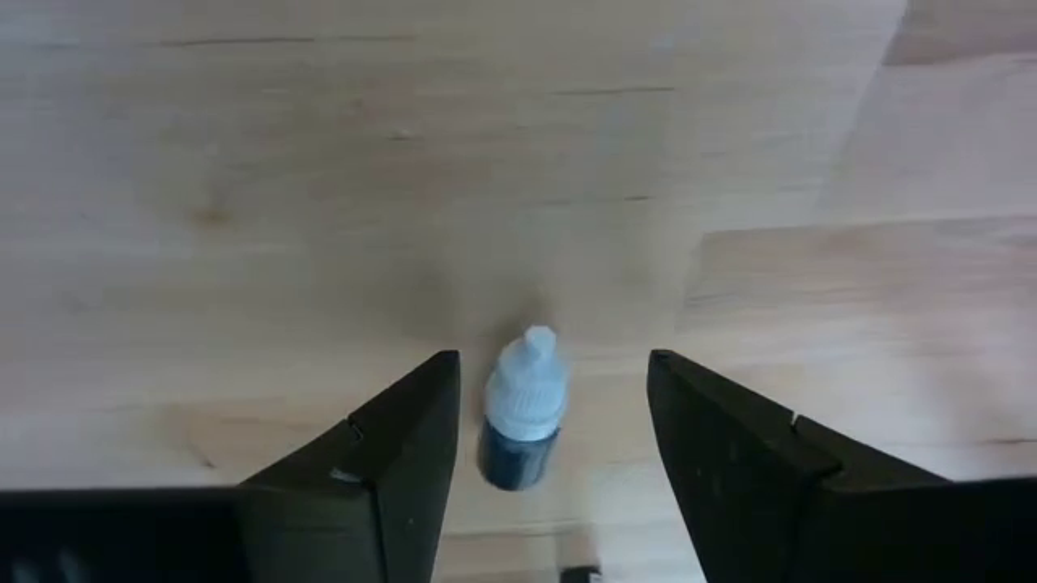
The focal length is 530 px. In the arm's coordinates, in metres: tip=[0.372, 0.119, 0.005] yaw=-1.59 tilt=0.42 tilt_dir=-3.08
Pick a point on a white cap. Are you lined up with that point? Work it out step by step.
White cap: pixel (524, 429)
Spot straight below the gripper: (566, 372)
Offset right in the image ≈ -0.009 m
Offset up in the image ≈ -0.011 m
Image right, in the arm's axes = (cos(yaw), sin(yaw)) = (cos(-1.59), sin(-1.59)) = (-0.019, -1.000)
Image up, in the arm's axes = (-sin(yaw), cos(yaw)) = (1.000, -0.019)
Move = offset right · image right + offset up · image up = -0.009 · (-0.019, -1.000) + (-0.011) · (1.000, -0.019) = (-0.011, 0.009) m
New position = tip + move = (0.372, 0.119) + (-0.011, 0.009) = (0.361, 0.128) m
Distance to move = √((-0.011)² + 0.009²) = 0.014 m
Lined up (within 0.02 m)? 0.014 < 0.02, so yes
